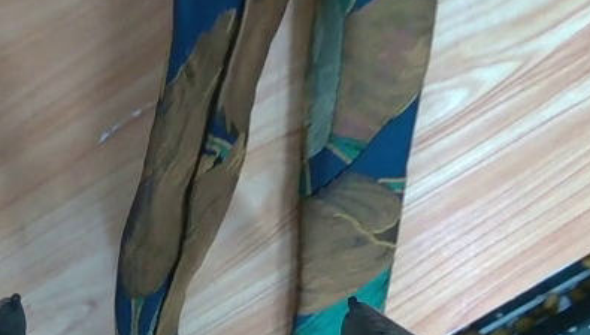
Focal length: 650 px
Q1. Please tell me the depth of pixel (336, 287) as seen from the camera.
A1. 0.183 metres

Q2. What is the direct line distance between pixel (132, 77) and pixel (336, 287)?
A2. 0.081 metres

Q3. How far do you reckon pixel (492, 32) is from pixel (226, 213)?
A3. 0.081 metres

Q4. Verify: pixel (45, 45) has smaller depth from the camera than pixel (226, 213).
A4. Yes

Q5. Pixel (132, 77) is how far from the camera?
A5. 0.153 metres

